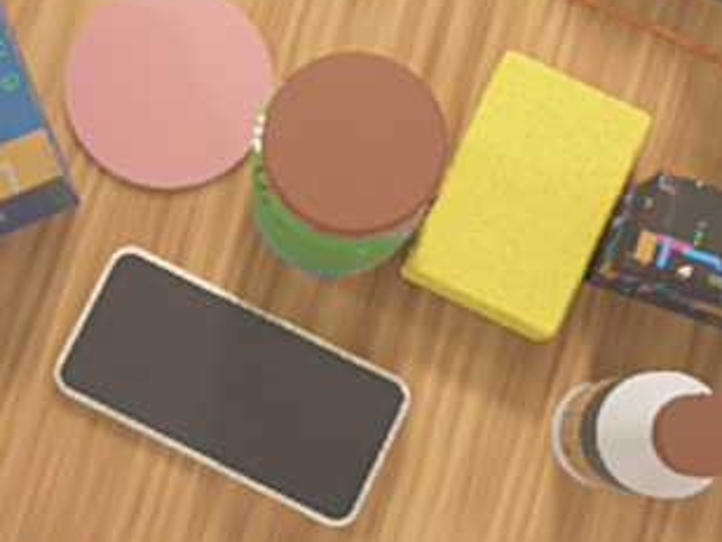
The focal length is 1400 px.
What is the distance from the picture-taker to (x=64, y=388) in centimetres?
60.8

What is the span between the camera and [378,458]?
0.616 metres

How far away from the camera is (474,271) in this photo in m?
0.604

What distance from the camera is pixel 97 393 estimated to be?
608 millimetres

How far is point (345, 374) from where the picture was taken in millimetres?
619
